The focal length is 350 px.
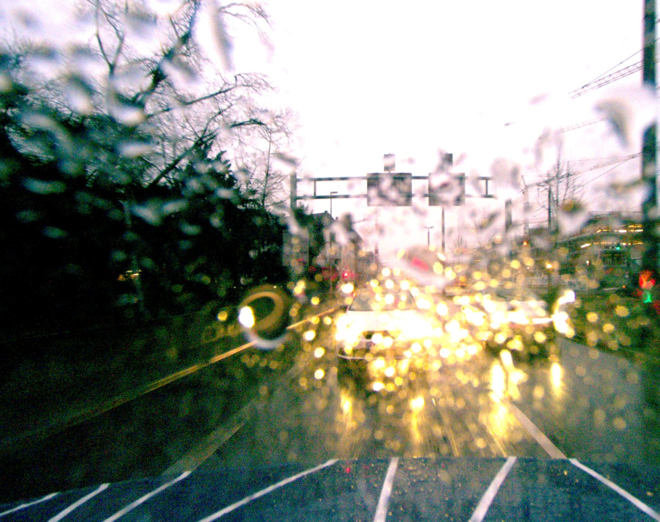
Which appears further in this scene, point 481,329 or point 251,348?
point 251,348

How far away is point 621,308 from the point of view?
1482 cm

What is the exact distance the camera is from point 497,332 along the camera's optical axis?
775 cm

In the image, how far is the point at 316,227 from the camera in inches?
1052

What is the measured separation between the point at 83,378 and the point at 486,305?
808cm

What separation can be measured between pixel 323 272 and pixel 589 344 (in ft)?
83.8

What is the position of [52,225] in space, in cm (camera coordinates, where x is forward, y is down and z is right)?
(1050, -84, -686)

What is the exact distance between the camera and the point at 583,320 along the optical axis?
1135 centimetres

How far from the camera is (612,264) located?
67.5 metres

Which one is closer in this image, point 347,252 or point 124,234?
point 124,234

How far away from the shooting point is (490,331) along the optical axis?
790 cm

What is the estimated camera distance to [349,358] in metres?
5.90

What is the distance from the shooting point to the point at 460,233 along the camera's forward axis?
3144cm

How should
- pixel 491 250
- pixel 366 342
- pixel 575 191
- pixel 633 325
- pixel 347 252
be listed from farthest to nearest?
1. pixel 347 252
2. pixel 491 250
3. pixel 575 191
4. pixel 633 325
5. pixel 366 342

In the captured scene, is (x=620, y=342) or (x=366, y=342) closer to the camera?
(x=366, y=342)

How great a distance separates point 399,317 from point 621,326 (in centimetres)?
875

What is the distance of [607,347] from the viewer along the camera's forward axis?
257 inches

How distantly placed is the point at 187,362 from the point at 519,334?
294 inches

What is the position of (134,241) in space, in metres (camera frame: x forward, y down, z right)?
(8.36, -0.37, -3.99)

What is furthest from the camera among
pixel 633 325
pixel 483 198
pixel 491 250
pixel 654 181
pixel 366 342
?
pixel 491 250

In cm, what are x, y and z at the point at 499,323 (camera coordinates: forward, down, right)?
(779, 151, 418)

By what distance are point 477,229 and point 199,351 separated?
1877 centimetres

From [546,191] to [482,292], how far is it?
616cm
